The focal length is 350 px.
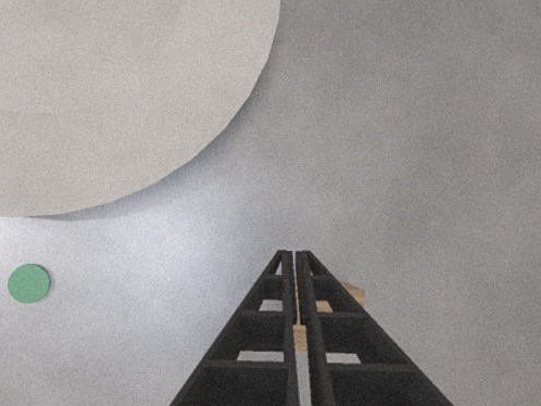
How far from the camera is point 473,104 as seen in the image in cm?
22.7

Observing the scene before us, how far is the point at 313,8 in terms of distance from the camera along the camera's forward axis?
0.708 feet

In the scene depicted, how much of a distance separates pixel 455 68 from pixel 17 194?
0.27 meters

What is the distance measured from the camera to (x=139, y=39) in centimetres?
19.6

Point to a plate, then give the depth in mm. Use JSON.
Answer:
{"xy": [79, 65], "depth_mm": 191}

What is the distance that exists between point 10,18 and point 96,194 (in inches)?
4.41

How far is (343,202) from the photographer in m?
0.21

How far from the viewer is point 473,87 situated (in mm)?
227

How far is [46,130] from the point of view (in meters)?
0.18

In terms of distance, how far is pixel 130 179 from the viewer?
7.00 inches

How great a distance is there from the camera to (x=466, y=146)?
0.736ft

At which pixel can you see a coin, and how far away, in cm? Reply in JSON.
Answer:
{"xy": [28, 283], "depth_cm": 18.2}

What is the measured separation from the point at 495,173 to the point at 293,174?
13.1 cm

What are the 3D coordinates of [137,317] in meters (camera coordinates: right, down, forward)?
(-0.074, 0.063, 0.190)

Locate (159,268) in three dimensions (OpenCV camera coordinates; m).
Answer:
(-0.063, 0.037, 0.194)
